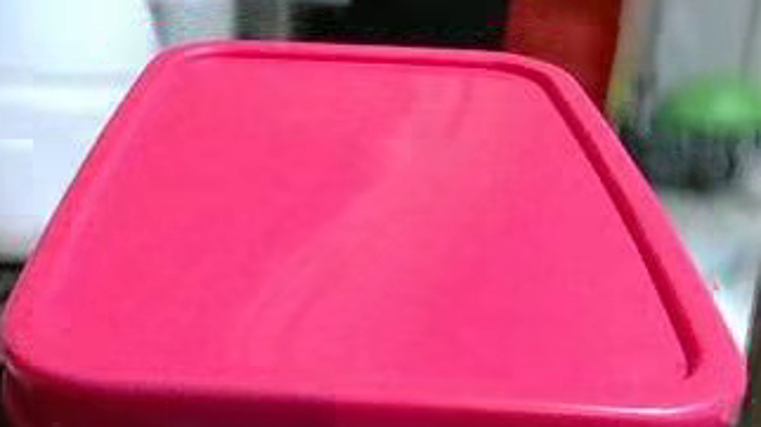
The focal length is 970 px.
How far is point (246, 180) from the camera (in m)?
0.100
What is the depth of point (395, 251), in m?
0.088
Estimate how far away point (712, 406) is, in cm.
6.8
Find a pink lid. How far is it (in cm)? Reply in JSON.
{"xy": [332, 270], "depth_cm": 8.4}
